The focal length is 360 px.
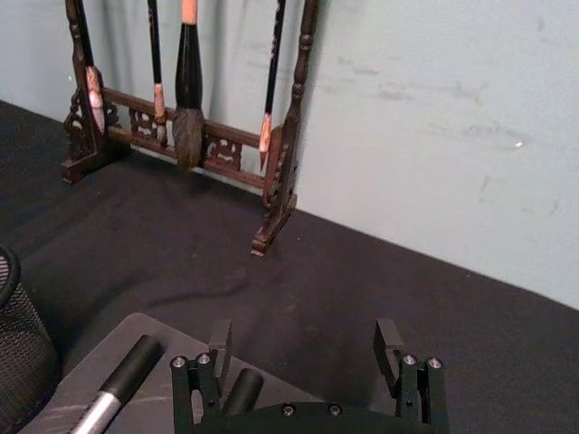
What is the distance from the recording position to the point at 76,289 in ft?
1.012

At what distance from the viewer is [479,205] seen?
352 mm

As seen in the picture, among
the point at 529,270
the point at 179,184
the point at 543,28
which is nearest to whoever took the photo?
the point at 543,28

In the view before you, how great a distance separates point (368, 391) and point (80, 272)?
0.270 metres

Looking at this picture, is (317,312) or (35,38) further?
(35,38)

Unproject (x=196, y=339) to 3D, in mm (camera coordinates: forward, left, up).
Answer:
(286, 73, -99)

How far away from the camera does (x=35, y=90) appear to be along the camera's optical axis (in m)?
0.541

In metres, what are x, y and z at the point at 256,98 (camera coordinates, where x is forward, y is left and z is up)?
(0.390, 0.034, 0.131)

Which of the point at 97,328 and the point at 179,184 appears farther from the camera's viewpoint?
the point at 179,184

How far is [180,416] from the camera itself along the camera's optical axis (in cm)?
11.9

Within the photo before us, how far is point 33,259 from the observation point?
1.077 ft

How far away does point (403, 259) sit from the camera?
395 mm

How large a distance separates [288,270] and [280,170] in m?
0.100

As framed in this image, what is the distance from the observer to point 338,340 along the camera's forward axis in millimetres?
303

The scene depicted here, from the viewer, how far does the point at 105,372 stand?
0.256 metres

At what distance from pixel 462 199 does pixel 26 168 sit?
50.6 centimetres

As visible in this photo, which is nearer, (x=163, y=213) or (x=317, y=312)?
(x=317, y=312)

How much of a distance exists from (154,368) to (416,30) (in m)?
0.341

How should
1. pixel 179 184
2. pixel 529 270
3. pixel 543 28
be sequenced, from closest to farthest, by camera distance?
pixel 543 28 < pixel 529 270 < pixel 179 184

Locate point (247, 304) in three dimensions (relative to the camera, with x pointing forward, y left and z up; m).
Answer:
(0.320, 0.036, -0.078)

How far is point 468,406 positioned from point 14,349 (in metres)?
0.310

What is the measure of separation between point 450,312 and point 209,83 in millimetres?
351

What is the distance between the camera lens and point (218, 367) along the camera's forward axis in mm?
139
